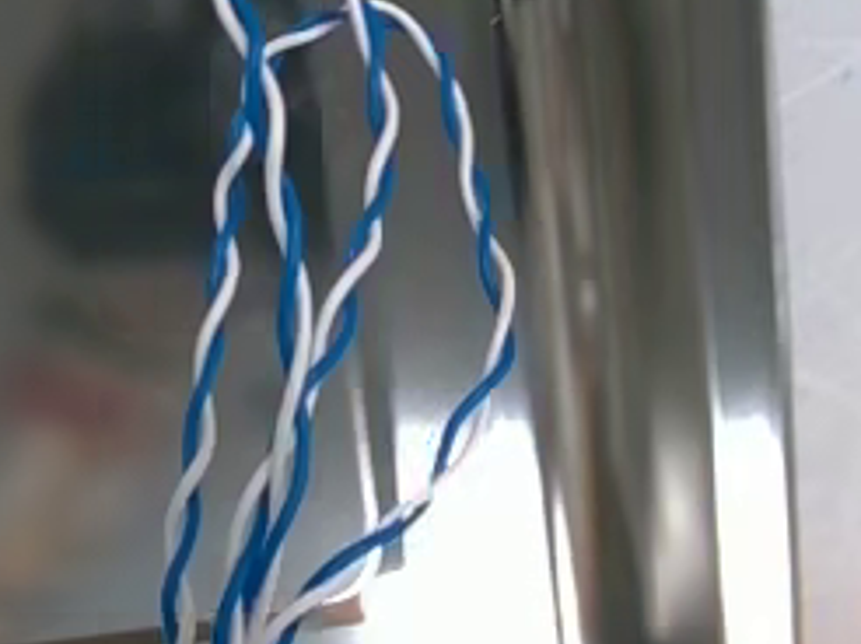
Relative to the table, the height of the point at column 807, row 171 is 0 mm.
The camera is 204 mm above the table.
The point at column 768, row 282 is 32 mm above the table.
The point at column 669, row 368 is 23 mm above the table.
